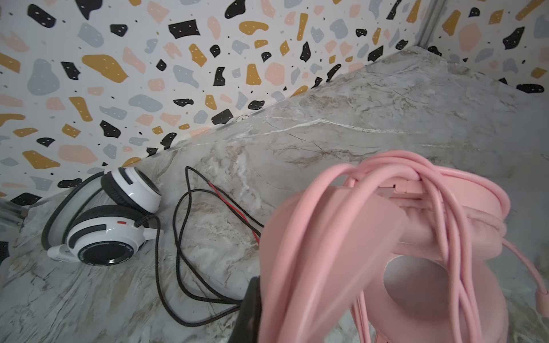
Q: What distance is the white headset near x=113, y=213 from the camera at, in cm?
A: 28.9 cm
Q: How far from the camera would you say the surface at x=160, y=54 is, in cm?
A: 38.1 cm
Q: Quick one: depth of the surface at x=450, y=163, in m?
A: 0.355 m
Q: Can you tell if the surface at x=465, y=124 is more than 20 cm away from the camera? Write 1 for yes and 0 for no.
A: 1
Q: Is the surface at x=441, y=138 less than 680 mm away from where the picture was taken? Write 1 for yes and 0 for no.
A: 1
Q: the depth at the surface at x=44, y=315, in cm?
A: 31.0 cm
